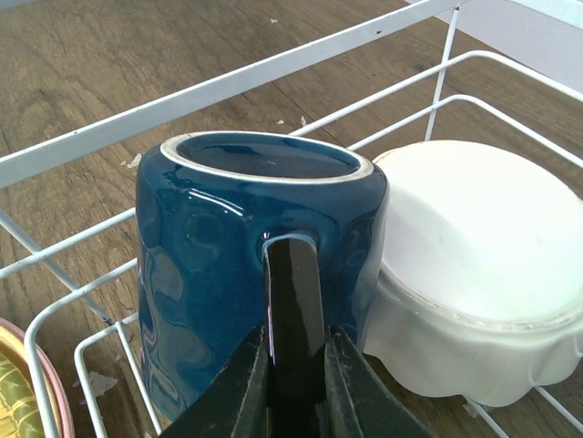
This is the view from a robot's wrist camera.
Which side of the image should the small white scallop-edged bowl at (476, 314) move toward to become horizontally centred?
Left.
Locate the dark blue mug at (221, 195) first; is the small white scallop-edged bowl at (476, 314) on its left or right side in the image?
Right.
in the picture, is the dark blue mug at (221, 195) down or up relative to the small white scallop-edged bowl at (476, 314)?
Up.
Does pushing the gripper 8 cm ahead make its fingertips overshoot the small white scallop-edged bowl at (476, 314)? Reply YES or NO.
YES.
